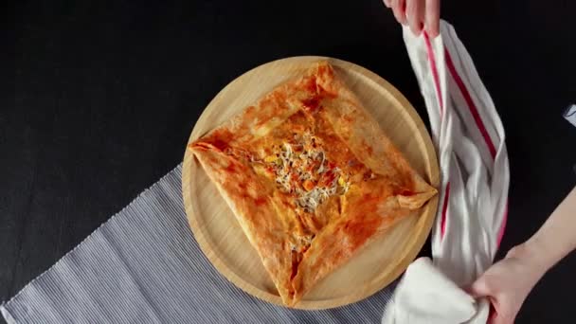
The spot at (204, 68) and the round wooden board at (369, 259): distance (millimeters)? 362 millimeters.
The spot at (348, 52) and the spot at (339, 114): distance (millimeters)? 151 millimeters.
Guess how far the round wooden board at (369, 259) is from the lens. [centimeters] 111.4 centimeters.
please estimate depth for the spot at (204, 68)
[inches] 49.3 inches.
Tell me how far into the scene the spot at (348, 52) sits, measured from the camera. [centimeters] 124.8 centimeters.
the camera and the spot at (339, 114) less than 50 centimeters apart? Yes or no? No.
